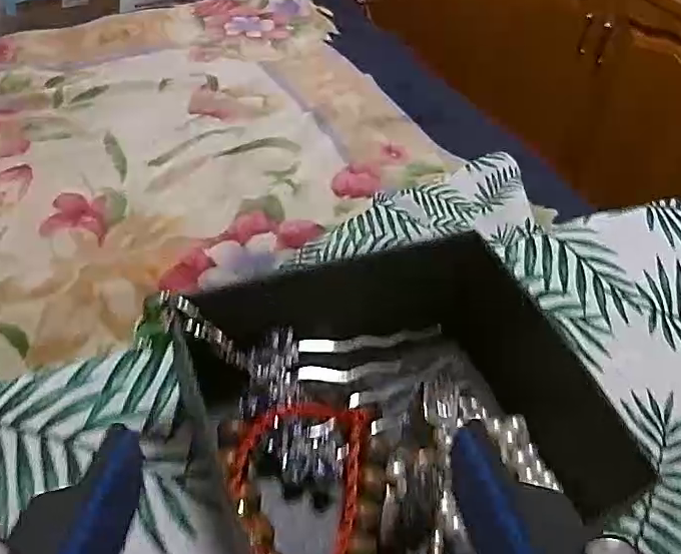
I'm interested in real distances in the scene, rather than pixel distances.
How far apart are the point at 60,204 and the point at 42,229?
5.5 cm

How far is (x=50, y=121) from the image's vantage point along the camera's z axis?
0.894 metres

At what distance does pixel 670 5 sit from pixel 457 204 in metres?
0.753

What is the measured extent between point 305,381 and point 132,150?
71.9cm

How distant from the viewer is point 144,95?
0.963 m

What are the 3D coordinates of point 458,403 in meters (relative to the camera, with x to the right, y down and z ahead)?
(0.048, 0.051, 0.245)

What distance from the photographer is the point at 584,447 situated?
0.206m

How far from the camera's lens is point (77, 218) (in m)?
0.725

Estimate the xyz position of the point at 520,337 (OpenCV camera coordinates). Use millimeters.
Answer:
(70, 23, 232)

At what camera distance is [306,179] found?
0.822 meters

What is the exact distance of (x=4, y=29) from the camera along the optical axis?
157.5 cm

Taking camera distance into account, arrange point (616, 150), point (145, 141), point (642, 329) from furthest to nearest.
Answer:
point (616, 150), point (145, 141), point (642, 329)

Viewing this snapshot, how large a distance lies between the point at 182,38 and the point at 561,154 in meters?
0.944

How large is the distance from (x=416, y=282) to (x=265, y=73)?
35.62 inches

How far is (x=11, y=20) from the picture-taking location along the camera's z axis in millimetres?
1481

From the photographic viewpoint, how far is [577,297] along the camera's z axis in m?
0.311

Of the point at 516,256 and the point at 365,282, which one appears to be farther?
the point at 516,256

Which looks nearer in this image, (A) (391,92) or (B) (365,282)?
(B) (365,282)

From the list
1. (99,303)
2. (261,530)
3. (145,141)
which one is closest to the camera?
(261,530)

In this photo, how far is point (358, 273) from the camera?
23.3 cm

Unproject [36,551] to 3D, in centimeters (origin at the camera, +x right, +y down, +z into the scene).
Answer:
(-4.3, 4.0, 7.5)

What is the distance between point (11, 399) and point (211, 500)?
9.6cm

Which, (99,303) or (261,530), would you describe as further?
(99,303)
